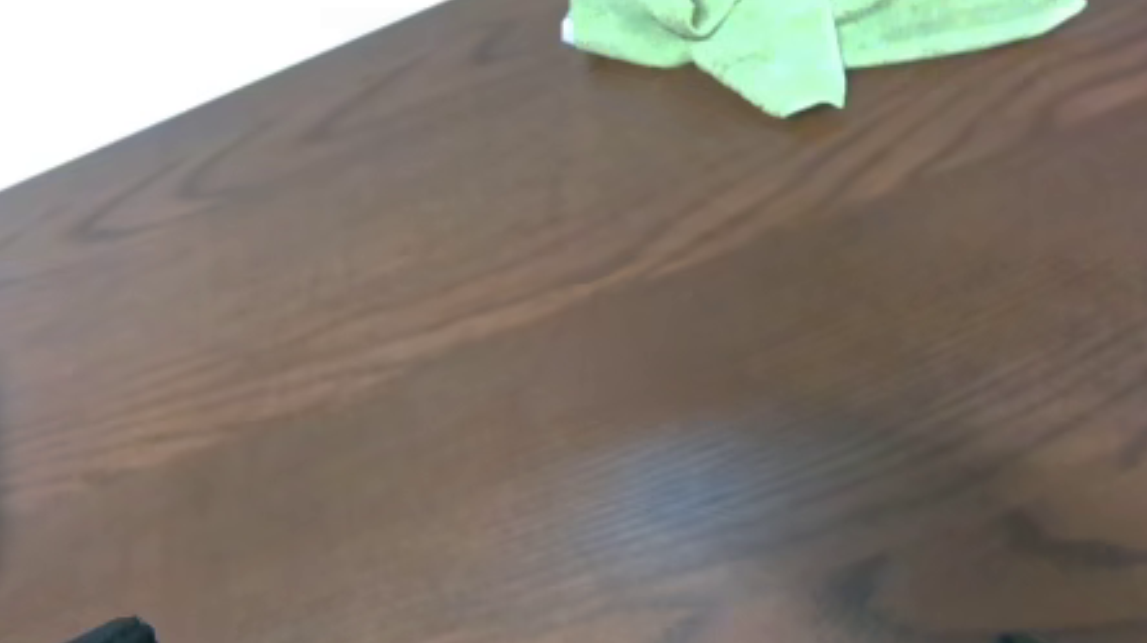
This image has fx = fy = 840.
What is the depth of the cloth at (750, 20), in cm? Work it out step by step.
Actual span ≈ 28.9 cm
Opposite edges: (569, 20), (1065, 20)
Span in pixels = 1065 - 569 = 496 px
Depth = focal length × actual span / span in pixels = 840 × 28.9 / 496 = 48.9 cm
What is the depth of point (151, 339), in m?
0.541
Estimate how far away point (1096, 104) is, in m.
0.426
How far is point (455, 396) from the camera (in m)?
0.443
